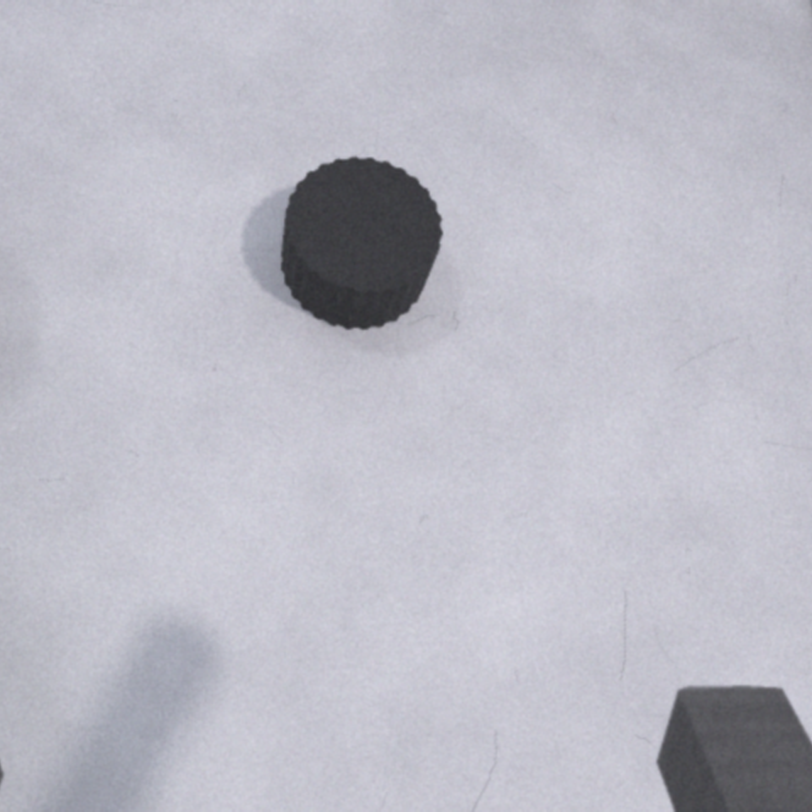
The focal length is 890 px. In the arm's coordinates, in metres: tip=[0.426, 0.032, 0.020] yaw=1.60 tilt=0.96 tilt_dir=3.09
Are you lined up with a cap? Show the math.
Cap: pixel (359, 242)
Spot straight below the gripper: (277, 743)
Gap right in the image ≈ 0.017 m
Gap up in the image ≈ 0.106 m
Image right, in the arm's axes = (cos(yaw), sin(yaw)) = (cos(1.60), sin(1.60)) = (-0.029, 1.000)
Image up, in the arm's axes = (-sin(yaw), cos(yaw)) = (-1.000, -0.029)
Move = gap right × image right + gap up × image up = 0.017 × (-0.029, 1.000) + 0.106 × (-1.000, -0.029) = (-0.106, 0.014) m
Target = tip + move = (0.426, 0.032) + (-0.106, 0.014) = (0.320, 0.046) m
Length of the move = √((-0.106)² + 0.014²) = 0.107 m
Lined up (within 0.02 m)? 0.107 ≥ 0.02, so no
